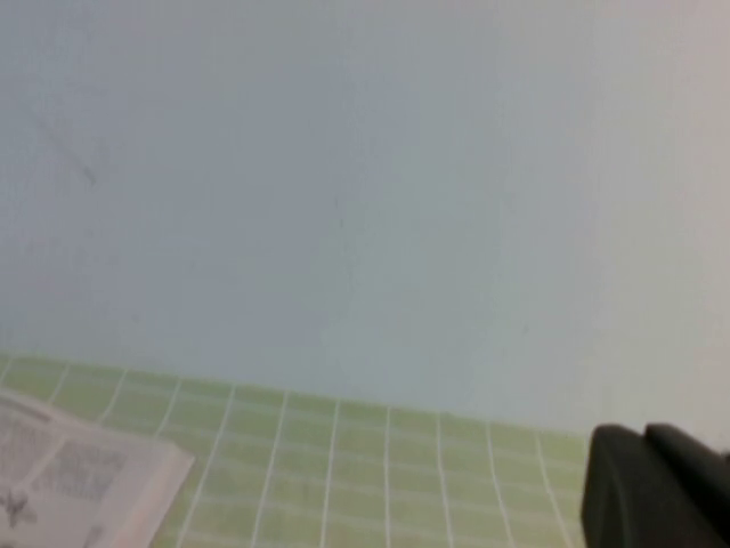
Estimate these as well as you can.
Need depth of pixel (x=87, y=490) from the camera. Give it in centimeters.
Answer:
48.0 centimeters
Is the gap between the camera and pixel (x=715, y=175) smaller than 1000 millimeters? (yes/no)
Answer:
Yes
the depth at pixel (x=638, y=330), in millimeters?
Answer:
618 millimeters
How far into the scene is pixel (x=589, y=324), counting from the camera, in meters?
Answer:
0.616 meters
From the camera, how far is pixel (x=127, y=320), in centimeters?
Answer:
62.0 centimeters
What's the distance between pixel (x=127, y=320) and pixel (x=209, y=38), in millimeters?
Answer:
261 millimeters
